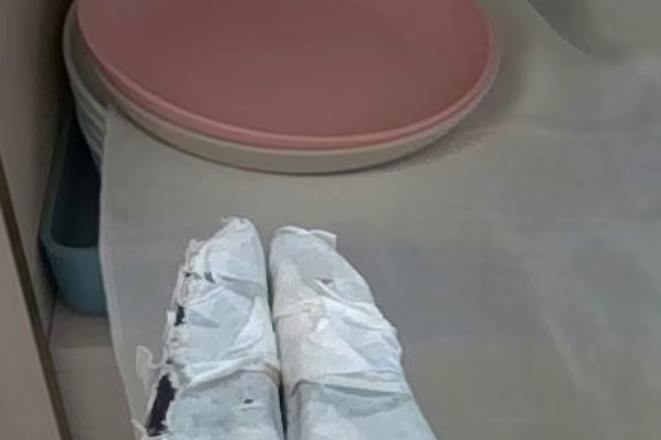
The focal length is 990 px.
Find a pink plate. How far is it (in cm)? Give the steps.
Position in the image: (279, 26)
Edges: (79, 30), (489, 30)
Size in pixels = 489 - 79 = 410 px
Real size ≈ 19.3 cm
Depth = focal length × real size / size in pixels = 990 × 19.3 / 410 = 46.6 cm
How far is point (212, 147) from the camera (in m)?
0.40
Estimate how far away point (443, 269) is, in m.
0.41
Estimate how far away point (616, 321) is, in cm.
41.3
